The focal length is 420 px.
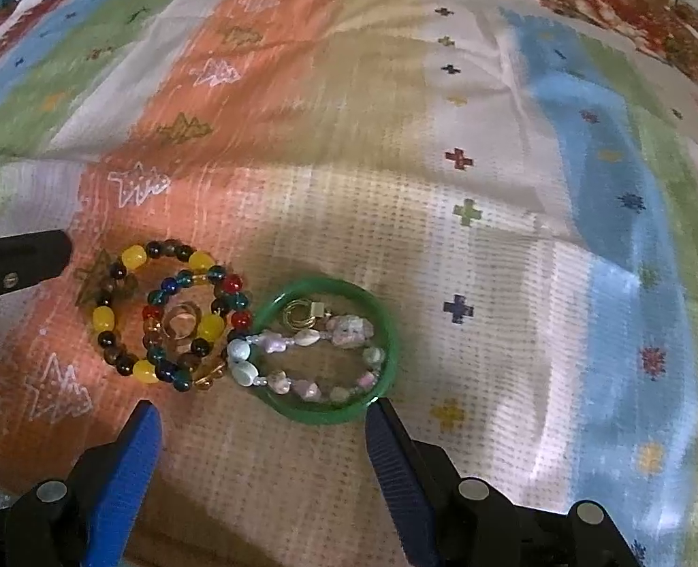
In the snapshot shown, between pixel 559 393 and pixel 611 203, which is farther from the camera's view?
pixel 611 203

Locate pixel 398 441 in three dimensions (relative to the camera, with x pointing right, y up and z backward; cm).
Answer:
(1.3, -3.8, -9.7)

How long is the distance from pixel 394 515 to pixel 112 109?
1.082 ft

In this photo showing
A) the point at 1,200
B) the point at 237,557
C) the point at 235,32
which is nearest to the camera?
the point at 237,557

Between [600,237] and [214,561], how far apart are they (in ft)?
0.942

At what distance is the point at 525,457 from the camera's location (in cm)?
17.6

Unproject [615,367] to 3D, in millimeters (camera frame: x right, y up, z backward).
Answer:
(158, -44, -205)

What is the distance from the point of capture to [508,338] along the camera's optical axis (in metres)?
0.204

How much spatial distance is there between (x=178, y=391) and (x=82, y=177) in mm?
153

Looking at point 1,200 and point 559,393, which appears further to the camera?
point 1,200

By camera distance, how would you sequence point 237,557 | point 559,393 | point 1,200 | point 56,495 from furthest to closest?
point 1,200
point 559,393
point 237,557
point 56,495

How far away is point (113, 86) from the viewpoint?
0.285 m

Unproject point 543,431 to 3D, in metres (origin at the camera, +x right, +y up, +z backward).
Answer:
(0.100, -0.070, -0.184)

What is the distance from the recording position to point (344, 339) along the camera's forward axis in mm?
199

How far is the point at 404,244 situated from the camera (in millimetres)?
227

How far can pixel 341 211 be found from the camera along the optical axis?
231mm

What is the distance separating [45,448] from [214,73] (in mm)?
294

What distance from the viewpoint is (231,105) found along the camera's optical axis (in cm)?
27.8

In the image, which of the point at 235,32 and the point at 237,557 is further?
the point at 235,32

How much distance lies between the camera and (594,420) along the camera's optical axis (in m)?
0.190

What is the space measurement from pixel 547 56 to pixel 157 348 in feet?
1.489

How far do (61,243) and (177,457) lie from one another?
0.108 meters

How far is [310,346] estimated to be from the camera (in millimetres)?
201
